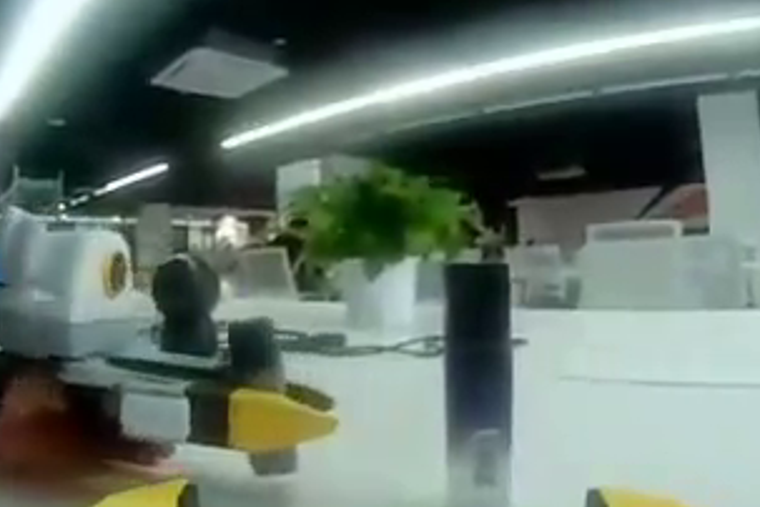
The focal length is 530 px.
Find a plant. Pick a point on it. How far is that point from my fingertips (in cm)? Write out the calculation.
Where the fingertips would meet: at (455, 456), depth ≈ 12.8 cm
Plant: at (380, 217), depth ≈ 93.2 cm
Forward = object depth − fingertip depth = 93.2 − 12.8 = 80.4 cm
Right of the fingertips ≈ -6.5 cm
Down from the fingertips ≈ -9.3 cm
Total distance = √(forward² + right² + down²) = √(80.4² + (-6.5)² + (-9.3)²) = 81.2 cm
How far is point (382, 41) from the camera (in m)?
3.723
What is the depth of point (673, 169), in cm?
481.6
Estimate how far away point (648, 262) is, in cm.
130.6
